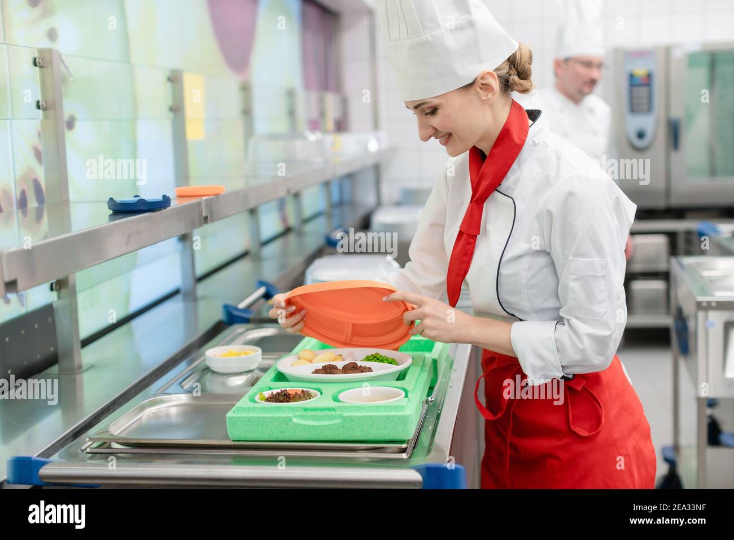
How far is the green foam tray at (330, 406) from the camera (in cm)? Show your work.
Edge pixels: (237, 402), (432, 401)
Real span ≈ 34.8 cm
Span in the image = sqrt((432 - 237)^2 + (402 - 401)^2) = 195 px
Focal length ≈ 790 px
Depth = focal length * real span / span in the image = 790 * 34.8 / 195 = 141.0 cm
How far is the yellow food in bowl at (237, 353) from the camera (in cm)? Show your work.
Edge pixels: (220, 353), (255, 353)
Real span ≈ 8.9 cm
Span in the image = 255 - 220 = 35 px
Depth = focal length * real span / span in the image = 790 * 8.9 / 35 = 200.9 cm
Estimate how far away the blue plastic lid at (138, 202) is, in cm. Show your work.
Edge pixels: (107, 206), (171, 202)
Real span ≈ 11.6 cm
Span in the image = sqrt((171 - 107)^2 + (206 - 202)^2) = 64 px
Depth = focal length * real span / span in the image = 790 * 11.6 / 64 = 143.2 cm
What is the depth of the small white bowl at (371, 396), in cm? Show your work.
Edge pixels: (338, 395), (405, 395)
Real span ≈ 13.0 cm
Span in the image = 405 - 338 = 67 px
Depth = focal length * real span / span in the image = 790 * 13.0 / 67 = 153.3 cm
